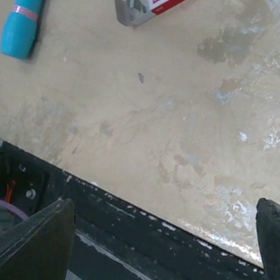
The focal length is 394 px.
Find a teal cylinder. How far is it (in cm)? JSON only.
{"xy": [21, 22], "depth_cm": 55.2}
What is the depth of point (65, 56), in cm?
53.9
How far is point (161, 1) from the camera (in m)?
0.427
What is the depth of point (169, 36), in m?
0.435
